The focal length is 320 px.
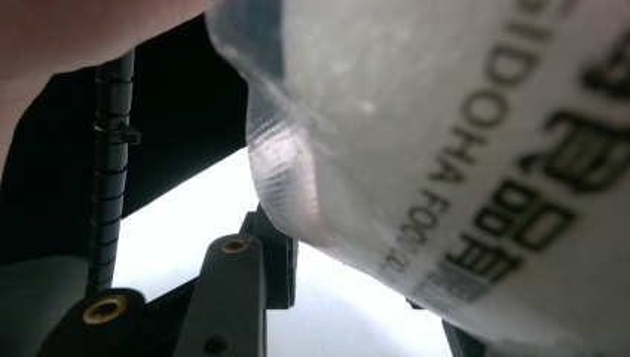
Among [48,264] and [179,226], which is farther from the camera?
[179,226]

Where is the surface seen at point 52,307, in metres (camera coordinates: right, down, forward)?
(-0.145, 0.072, 0.178)

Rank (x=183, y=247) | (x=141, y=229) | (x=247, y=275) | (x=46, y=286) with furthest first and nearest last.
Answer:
(x=141, y=229) → (x=183, y=247) → (x=46, y=286) → (x=247, y=275)

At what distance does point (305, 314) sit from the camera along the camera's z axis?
0.222m

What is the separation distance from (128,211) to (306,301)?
0.238 metres

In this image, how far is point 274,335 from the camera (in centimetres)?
21.7

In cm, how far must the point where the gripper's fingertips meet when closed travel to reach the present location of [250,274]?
4.8

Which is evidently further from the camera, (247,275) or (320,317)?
(320,317)

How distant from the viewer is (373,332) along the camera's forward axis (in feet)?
0.661

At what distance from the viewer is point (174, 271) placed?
27.8 centimetres

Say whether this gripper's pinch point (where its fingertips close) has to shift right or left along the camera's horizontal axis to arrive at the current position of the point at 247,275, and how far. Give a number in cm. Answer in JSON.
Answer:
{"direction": "left", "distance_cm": 2.4}

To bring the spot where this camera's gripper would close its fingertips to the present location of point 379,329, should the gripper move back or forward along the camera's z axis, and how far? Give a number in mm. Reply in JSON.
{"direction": "forward", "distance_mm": 90}

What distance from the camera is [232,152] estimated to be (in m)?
0.385

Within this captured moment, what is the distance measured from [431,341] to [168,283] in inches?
8.18

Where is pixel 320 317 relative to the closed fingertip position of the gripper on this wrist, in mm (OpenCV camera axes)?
(-5, 87, 105)

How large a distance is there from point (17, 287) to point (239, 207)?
0.166 metres

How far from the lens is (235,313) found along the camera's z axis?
0.063 meters

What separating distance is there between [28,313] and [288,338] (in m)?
0.147

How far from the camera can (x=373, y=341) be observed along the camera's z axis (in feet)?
0.649

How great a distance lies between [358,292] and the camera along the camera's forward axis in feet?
0.731

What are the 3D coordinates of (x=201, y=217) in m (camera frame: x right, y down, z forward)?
(-0.111, 0.039, 0.316)

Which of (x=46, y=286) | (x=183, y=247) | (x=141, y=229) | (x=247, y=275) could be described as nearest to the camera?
(x=247, y=275)

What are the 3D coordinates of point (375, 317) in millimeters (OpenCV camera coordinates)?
(39, 90, 208)

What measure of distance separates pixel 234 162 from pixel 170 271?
0.136m

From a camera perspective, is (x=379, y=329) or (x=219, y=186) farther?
(x=219, y=186)

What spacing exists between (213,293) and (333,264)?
0.185 metres

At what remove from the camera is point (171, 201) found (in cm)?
34.6
